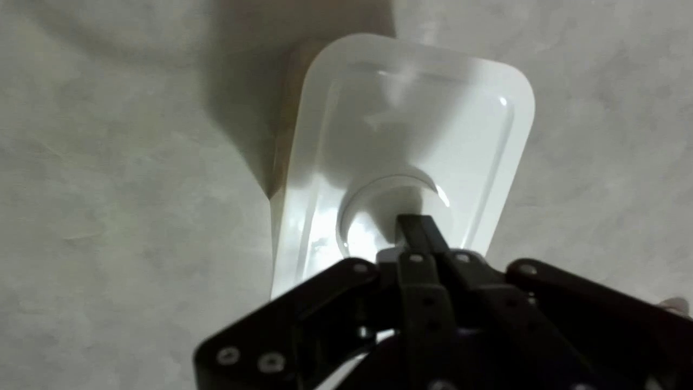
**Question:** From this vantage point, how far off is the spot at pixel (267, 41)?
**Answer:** 29 cm

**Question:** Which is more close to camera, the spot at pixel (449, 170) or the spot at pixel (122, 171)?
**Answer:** the spot at pixel (449, 170)

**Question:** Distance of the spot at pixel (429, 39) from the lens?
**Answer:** 32 cm

